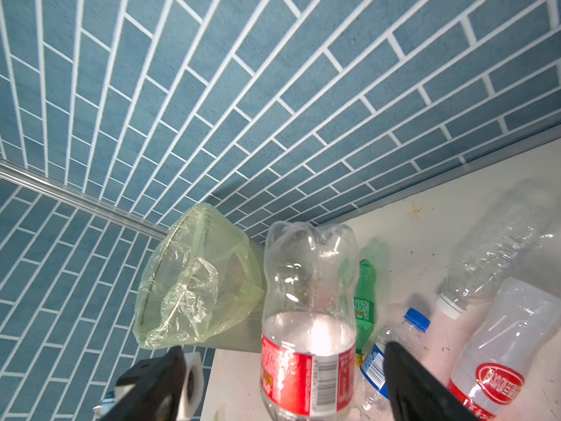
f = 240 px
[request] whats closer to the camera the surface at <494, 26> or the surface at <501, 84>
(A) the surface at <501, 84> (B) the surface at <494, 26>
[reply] (B) the surface at <494, 26>
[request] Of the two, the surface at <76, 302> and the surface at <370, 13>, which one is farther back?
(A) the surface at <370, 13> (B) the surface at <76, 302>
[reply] (B) the surface at <76, 302>
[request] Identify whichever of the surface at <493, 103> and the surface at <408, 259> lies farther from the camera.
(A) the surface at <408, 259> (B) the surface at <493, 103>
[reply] (A) the surface at <408, 259>
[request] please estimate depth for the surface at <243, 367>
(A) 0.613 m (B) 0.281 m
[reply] (A) 0.613 m
